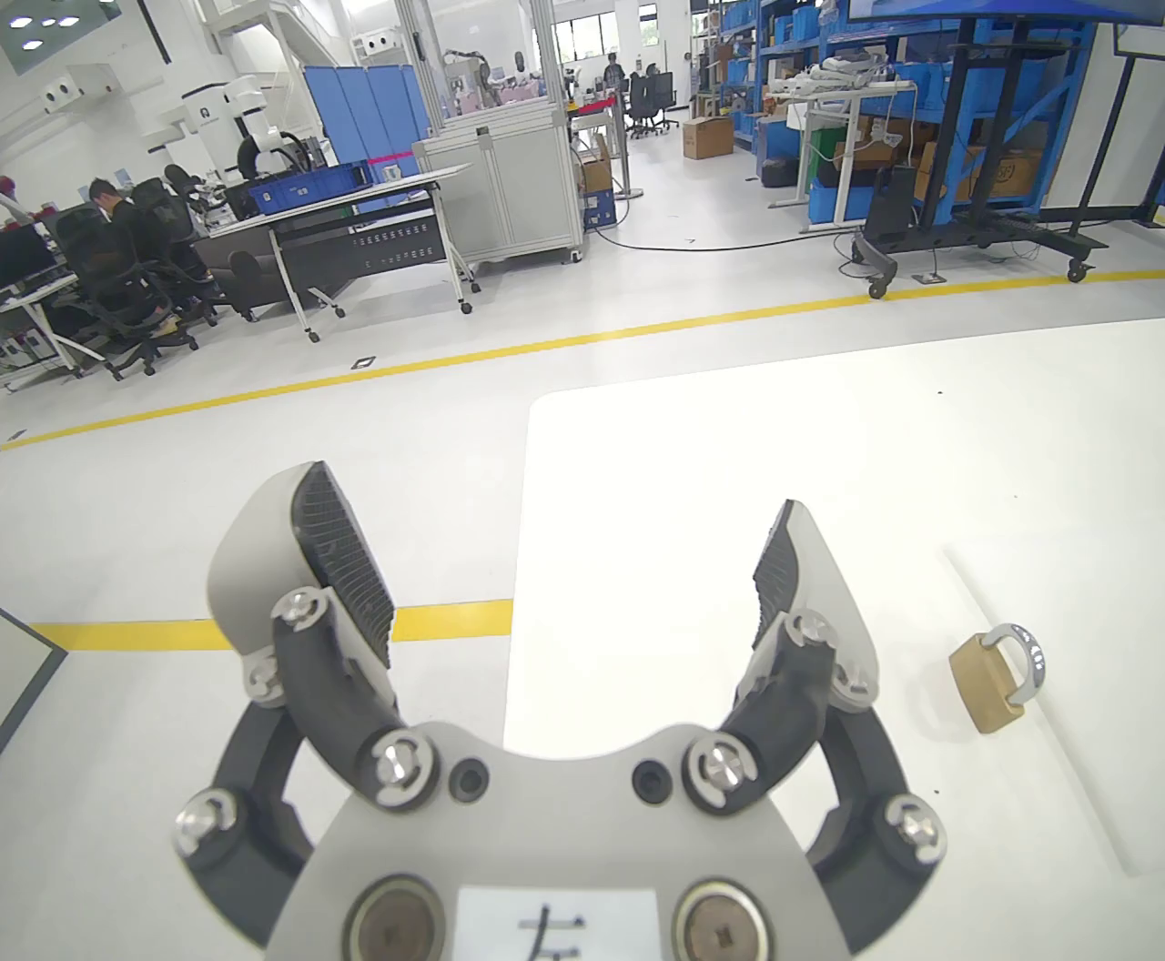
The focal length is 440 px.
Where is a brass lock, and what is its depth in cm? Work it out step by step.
Location: (982, 684)
Endpoints: (983, 634), (1020, 716)
Apparent size = √((1020 - 983)² + (716 - 634)²) = 90 px
Real size ≈ 4.3 cm
Distance = focal length · real size / apparent size = 440 · 4.3 / 90 = 21.0 cm
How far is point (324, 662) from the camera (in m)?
0.07
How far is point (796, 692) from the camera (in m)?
0.07
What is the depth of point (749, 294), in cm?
214.3
